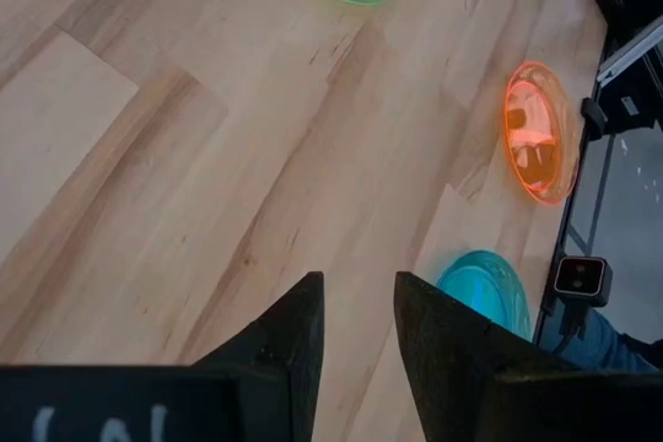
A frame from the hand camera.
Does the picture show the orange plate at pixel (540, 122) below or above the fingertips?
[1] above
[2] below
1
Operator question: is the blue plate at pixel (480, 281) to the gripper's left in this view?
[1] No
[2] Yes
1
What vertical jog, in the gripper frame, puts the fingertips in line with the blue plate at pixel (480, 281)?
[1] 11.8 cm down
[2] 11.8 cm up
1
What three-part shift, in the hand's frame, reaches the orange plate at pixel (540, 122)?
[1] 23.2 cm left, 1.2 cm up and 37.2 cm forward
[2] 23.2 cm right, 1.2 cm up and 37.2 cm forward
2
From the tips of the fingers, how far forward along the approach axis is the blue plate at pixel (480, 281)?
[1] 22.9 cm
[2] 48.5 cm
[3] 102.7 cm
1
